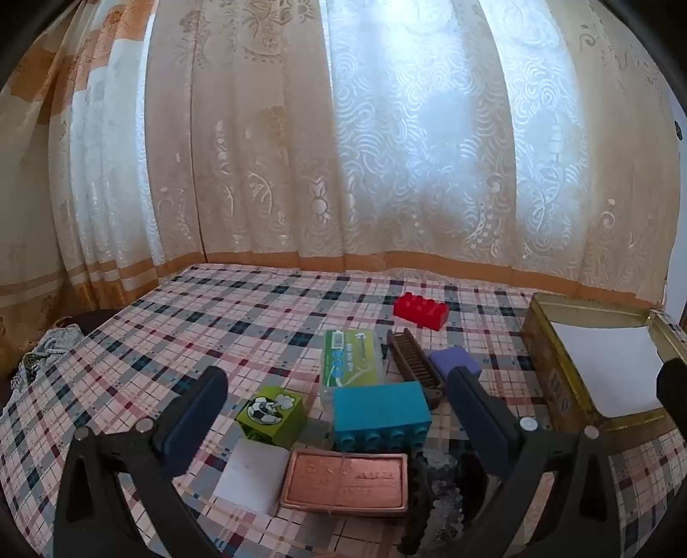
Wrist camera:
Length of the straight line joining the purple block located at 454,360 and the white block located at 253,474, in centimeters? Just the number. 18.5
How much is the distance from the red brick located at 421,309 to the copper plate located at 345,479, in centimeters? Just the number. 21.4
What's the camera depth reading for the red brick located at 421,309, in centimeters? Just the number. 29.6
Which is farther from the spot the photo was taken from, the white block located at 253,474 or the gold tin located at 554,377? gold tin
